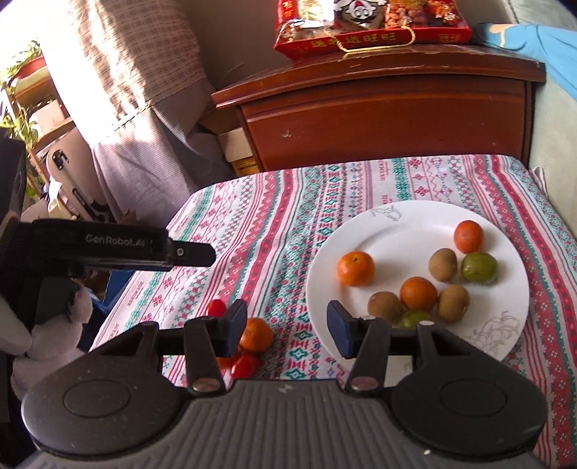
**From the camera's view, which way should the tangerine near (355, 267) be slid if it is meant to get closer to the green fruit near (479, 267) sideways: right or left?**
right

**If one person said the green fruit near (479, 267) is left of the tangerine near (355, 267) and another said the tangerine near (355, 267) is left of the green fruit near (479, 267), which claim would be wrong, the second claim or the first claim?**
the first claim

